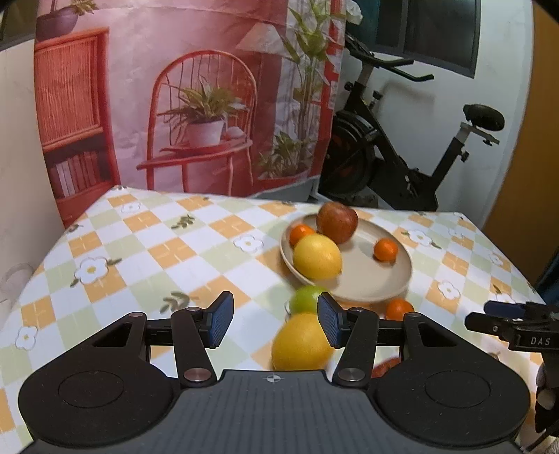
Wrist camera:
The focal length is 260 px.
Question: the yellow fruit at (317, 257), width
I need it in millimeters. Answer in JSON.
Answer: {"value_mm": 58}

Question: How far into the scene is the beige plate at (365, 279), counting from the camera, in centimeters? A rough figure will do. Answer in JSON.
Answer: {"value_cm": 34}

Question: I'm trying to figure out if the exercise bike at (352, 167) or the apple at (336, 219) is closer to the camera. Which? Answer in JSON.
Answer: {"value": "apple"}

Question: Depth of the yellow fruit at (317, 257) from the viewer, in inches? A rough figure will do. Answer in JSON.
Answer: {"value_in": 12}

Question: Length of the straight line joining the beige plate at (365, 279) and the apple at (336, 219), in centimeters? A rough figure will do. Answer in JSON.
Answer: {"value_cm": 10}

